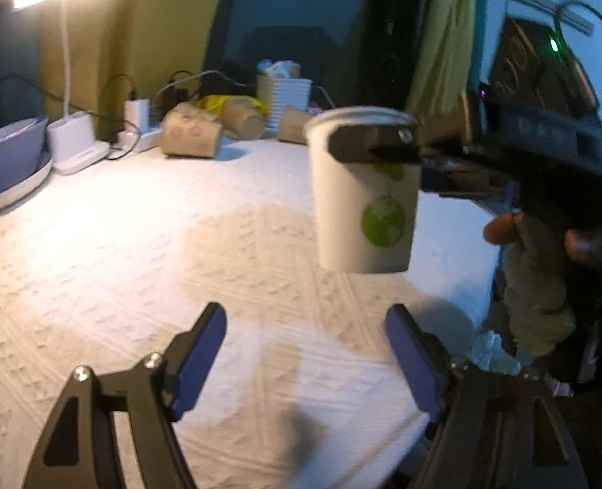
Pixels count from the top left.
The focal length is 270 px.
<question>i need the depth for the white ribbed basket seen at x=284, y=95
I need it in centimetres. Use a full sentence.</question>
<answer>Along the camera's viewing axis, the white ribbed basket seen at x=284, y=95 is 52.7 centimetres out.</answer>
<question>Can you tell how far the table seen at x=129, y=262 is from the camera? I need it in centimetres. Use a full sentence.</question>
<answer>The camera depth at the table seen at x=129, y=262 is 18.6 centimetres.</answer>
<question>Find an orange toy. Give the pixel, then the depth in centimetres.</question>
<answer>I can't find the orange toy in this picture.</answer>
